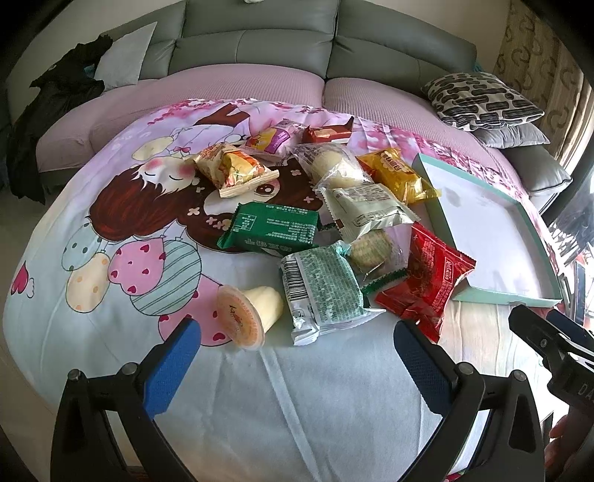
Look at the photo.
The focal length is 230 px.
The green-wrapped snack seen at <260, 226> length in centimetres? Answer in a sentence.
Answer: The length of the green-wrapped snack seen at <260, 226> is about 6.8 centimeters.
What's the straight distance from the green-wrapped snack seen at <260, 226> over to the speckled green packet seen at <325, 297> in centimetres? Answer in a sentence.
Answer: The speckled green packet seen at <325, 297> lies at a distance from the green-wrapped snack seen at <260, 226> of about 7.7 centimeters.
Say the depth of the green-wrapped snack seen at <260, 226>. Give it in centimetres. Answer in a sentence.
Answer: The green-wrapped snack seen at <260, 226> is at a depth of 18.3 centimeters.
